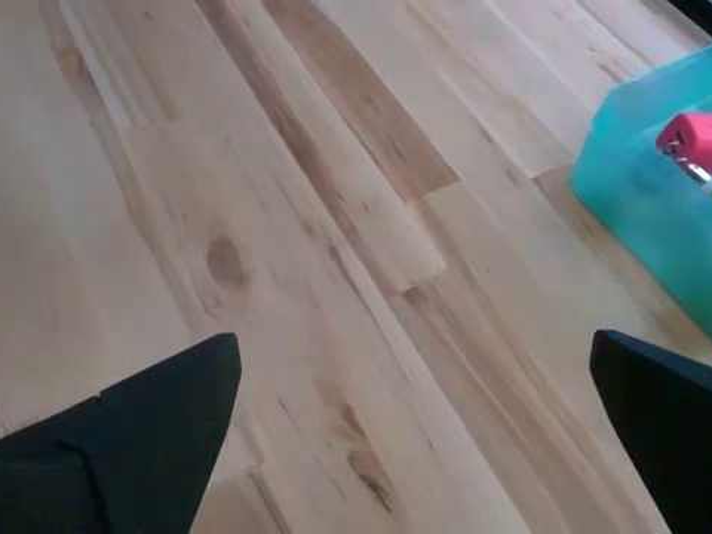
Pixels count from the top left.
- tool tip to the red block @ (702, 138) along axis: 225 mm
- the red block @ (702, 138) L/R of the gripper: right
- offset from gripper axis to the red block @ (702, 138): right 198 mm, up 25 mm
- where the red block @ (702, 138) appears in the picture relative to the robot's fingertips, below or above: above
